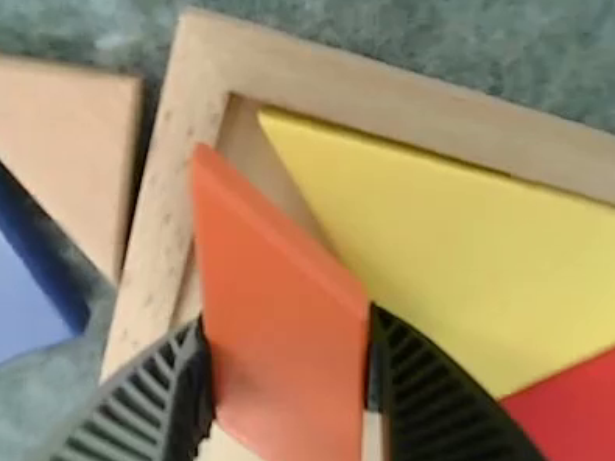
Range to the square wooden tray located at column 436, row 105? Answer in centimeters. 10.7
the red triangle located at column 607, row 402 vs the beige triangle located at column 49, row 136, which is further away red triangle
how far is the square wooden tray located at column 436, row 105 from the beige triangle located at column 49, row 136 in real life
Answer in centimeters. 5.9
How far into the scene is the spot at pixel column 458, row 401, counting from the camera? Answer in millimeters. 100
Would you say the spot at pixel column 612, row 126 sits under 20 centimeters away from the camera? yes
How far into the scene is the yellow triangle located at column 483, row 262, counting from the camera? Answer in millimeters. 119
